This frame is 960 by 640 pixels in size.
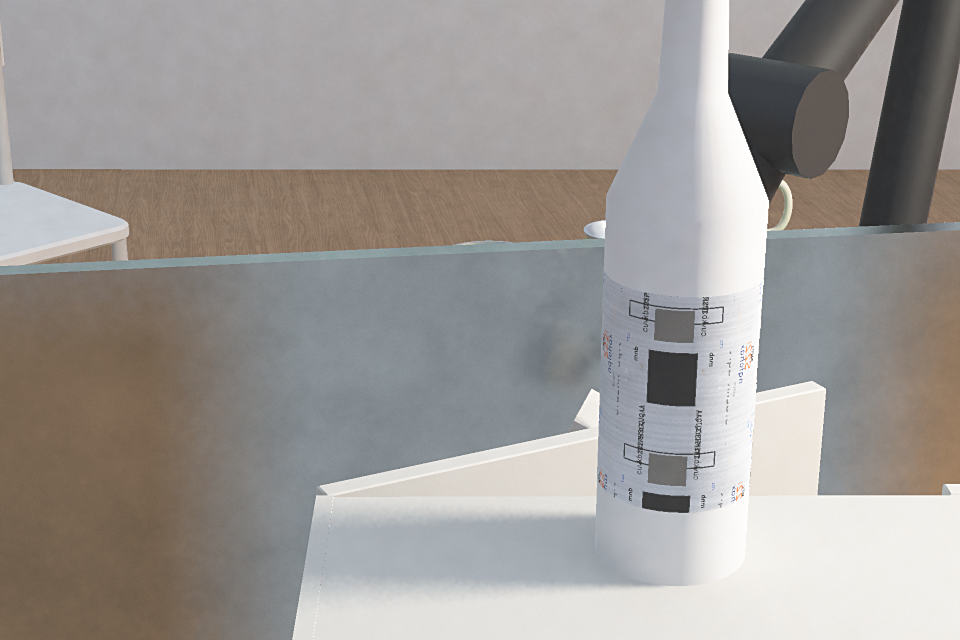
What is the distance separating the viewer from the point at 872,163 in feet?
4.96

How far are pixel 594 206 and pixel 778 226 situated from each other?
2.72 metres

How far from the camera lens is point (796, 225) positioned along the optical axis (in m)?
4.66

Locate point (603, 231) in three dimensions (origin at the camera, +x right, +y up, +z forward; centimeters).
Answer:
(15.6, 11.2, 214.4)

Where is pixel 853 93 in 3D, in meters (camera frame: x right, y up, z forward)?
(1.128, 0.684, 5.110)

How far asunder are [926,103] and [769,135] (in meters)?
0.38

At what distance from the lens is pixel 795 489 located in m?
1.08

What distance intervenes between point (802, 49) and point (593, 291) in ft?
0.78

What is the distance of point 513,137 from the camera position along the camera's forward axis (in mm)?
5141

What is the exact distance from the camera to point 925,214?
4.924 ft

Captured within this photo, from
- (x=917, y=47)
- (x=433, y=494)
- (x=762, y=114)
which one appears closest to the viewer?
(x=433, y=494)

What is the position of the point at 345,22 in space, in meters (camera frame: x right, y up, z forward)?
(-0.398, 0.881, 5.010)

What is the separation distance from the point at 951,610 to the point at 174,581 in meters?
0.69

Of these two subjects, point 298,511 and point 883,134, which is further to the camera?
point 883,134

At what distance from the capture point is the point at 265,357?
126.2 cm

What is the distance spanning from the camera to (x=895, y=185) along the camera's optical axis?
1488mm

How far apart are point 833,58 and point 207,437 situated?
538 mm

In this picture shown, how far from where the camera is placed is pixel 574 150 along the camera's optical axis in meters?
5.16

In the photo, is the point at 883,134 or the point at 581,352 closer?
the point at 581,352

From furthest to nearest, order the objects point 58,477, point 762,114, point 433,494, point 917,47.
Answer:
point 917,47
point 58,477
point 762,114
point 433,494

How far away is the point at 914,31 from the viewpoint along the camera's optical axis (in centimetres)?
146.8

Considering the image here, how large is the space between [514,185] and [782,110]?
3880 mm
